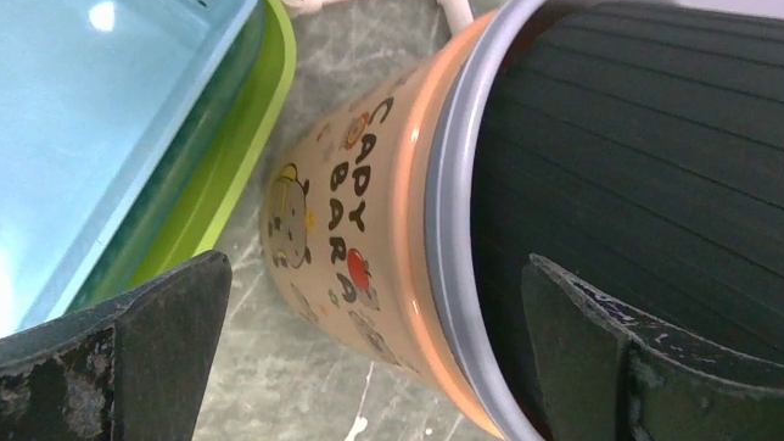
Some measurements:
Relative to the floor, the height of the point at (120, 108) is 4.5 cm.
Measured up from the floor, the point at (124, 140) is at 4.4 cm.
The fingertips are 29.0 cm off the floor.
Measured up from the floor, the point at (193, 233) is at 7.6 cm.
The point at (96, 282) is 9.8 cm above the floor.
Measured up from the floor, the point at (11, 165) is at 3.9 cm.
